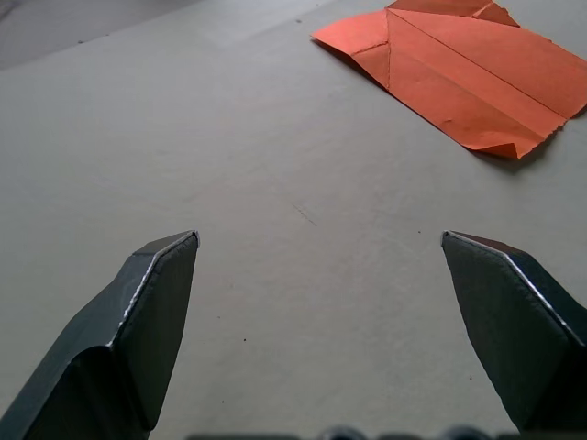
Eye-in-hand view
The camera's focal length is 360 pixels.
Query: Where along the depth axis is point (204,69), counting from the camera?
Result: Approximately 8.4 in.
Query: point (368,317) vs point (245,420), which is further away
Result: Point (368,317).
Query: Which sits closer to the camera, point (310,328) or point (220,104), in this frame?
Result: Point (310,328).
Query: Estimate the camera's range to point (336,334).
Result: Approximately 5.2 in.
Query: If I'm looking through this camera, how far away is point (443,93)?
Result: Approximately 8.5 in.
Query: distance from point (310,328) to point (368,317)?
Result: Approximately 0.9 in.
Query: Length of the straight line joining point (220,104) and point (443,93)?
Result: Approximately 5.1 in.
